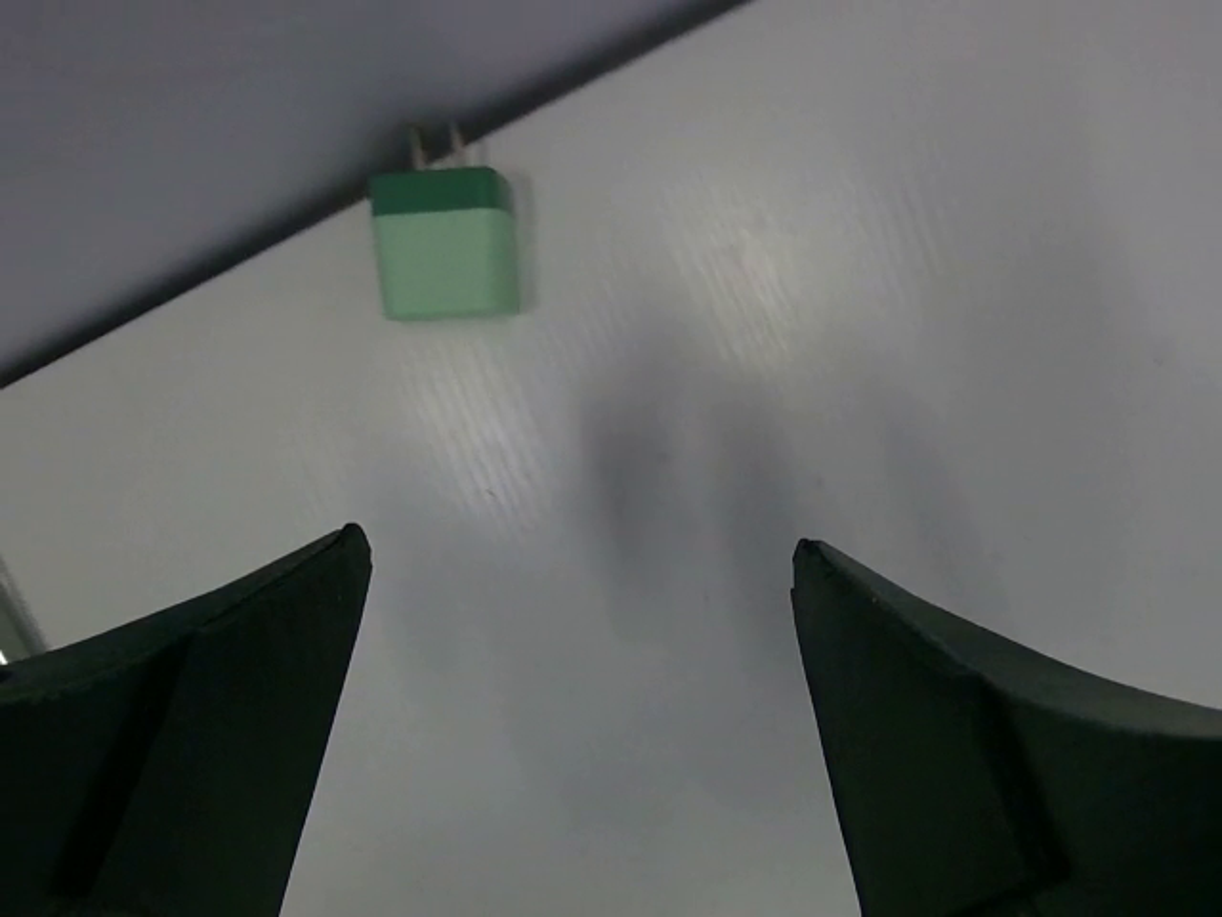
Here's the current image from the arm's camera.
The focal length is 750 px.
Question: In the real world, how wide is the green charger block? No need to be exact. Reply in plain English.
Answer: The green charger block has a width of 4 cm.

